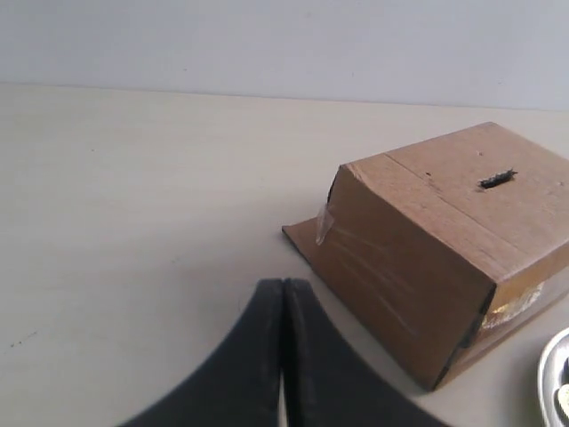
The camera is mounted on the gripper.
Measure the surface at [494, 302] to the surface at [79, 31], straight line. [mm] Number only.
588

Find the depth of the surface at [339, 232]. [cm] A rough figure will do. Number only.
34

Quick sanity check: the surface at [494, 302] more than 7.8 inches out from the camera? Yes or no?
yes

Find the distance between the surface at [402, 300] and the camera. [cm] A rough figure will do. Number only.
30

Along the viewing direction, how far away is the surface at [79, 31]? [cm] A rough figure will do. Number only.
59

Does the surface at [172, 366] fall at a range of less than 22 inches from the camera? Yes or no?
yes

